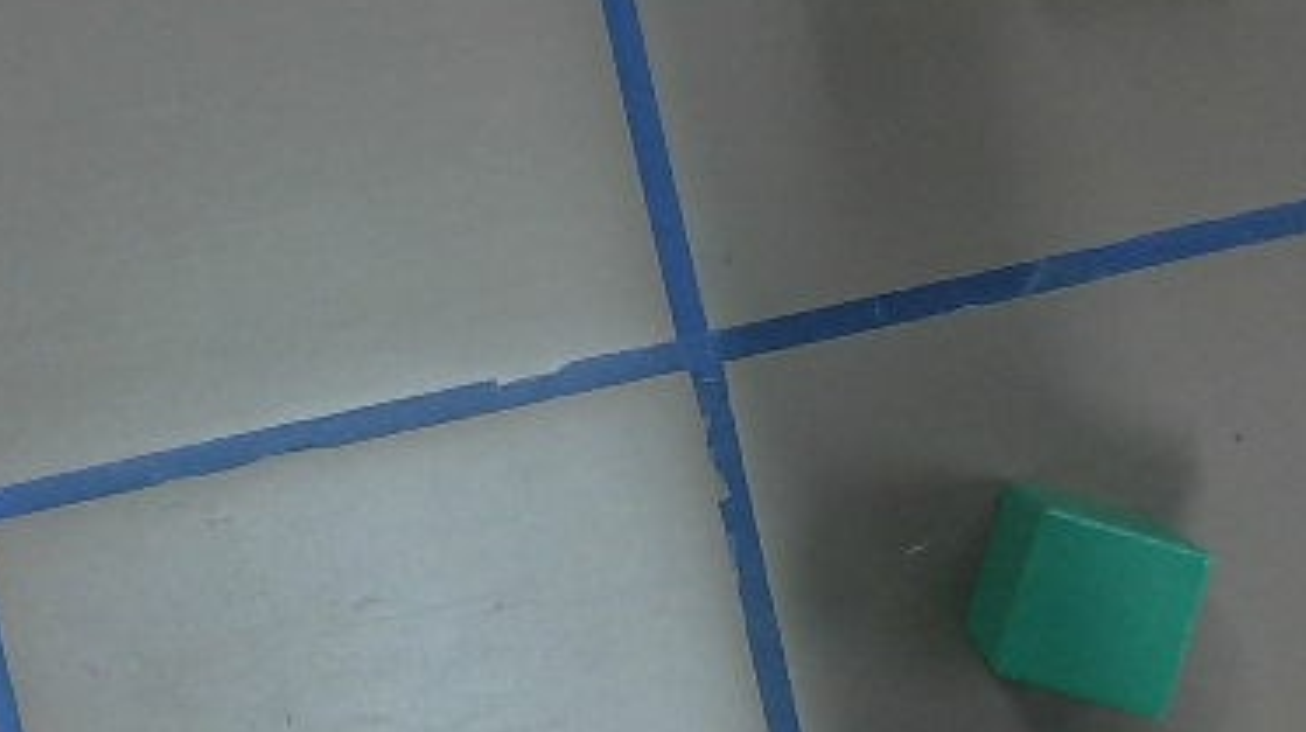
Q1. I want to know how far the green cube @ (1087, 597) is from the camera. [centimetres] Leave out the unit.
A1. 45.4

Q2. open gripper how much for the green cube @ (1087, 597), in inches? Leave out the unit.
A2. 2.4

